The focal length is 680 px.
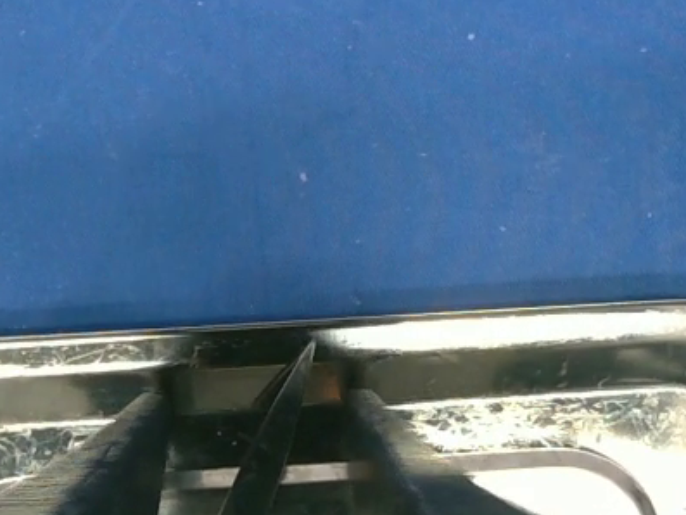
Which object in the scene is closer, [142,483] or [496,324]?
[142,483]

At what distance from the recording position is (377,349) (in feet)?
0.471

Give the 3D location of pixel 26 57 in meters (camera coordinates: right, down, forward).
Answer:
(-0.066, -0.042, 0.138)

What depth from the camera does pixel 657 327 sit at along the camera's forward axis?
14.9 centimetres

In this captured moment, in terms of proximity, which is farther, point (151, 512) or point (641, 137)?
point (641, 137)

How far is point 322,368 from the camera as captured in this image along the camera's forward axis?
14.2 centimetres

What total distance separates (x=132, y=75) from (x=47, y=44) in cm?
1.9

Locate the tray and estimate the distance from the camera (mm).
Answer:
[510, 330], 147 mm

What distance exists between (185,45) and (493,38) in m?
0.063

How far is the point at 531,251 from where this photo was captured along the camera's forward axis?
5.75 inches

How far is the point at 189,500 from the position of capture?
143 millimetres

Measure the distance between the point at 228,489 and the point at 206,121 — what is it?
79 millimetres

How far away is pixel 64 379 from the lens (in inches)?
5.47

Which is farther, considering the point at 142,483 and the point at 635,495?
the point at 635,495

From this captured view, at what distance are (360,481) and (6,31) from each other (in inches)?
4.60

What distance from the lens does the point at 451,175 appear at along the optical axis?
144 millimetres

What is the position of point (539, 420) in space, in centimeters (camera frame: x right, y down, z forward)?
(4.4, 3.7, 15.4)

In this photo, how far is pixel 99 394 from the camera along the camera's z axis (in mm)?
140
